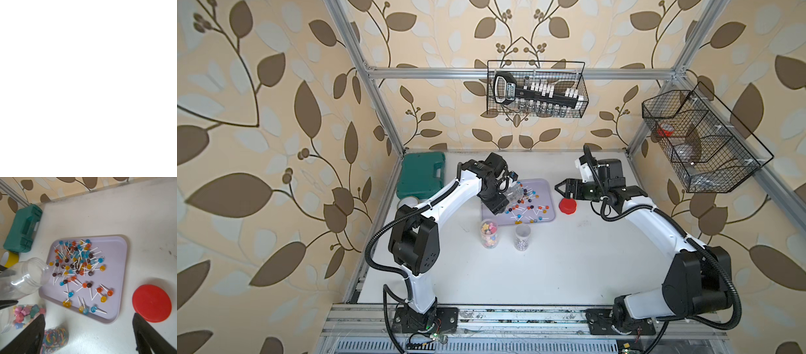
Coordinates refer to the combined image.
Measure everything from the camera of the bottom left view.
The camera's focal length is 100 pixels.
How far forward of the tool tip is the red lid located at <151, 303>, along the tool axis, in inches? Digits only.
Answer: 3.1
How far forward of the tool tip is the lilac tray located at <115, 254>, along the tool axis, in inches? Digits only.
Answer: 8.0
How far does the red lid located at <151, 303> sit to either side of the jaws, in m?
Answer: 0.126 to the right
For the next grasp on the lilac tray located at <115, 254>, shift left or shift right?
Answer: right
